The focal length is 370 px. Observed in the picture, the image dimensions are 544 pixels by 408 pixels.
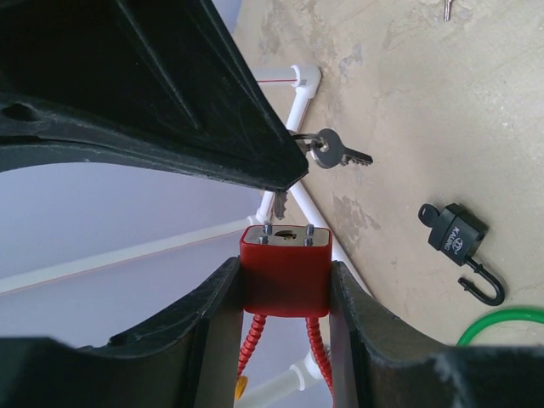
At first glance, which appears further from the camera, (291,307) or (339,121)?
(339,121)

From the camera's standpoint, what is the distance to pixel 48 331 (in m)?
0.65

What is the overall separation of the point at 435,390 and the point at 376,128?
19.37 inches

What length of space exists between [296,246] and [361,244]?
47.1 centimetres

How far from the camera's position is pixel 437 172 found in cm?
41.9

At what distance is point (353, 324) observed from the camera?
82mm

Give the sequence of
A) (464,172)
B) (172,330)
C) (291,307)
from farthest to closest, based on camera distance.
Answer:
(464,172)
(291,307)
(172,330)

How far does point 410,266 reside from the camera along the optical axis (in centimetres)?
48.4

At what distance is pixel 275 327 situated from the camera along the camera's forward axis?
2.608 ft

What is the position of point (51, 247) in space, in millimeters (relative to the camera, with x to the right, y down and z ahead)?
(-407, 82, 716)

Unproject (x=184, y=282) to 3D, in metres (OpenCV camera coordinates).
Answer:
(-0.177, 0.162, 0.769)

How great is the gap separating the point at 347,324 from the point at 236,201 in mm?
819

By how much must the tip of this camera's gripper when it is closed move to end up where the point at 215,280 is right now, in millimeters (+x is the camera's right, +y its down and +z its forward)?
(-24, -2, -33)

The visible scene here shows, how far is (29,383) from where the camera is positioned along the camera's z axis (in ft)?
0.12

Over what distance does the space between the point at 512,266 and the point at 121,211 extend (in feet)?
2.34

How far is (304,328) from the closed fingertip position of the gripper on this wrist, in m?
0.72

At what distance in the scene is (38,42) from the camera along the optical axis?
10.8 cm

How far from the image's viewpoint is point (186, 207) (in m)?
0.85

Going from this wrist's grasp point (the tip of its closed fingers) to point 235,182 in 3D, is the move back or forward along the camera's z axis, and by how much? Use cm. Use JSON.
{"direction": "back", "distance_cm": 2.5}

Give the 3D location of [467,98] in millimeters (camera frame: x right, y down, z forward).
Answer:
(207, -112, 368)

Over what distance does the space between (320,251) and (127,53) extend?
87 mm

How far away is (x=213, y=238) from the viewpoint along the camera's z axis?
2.683 ft

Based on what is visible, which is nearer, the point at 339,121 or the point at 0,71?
the point at 0,71

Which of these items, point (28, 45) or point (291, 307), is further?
point (291, 307)

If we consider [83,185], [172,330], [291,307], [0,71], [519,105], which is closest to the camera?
[172,330]

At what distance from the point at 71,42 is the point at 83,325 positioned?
2.229 ft

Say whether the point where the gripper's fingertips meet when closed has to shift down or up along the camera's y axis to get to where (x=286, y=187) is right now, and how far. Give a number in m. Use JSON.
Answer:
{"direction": "up", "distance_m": 0.031}
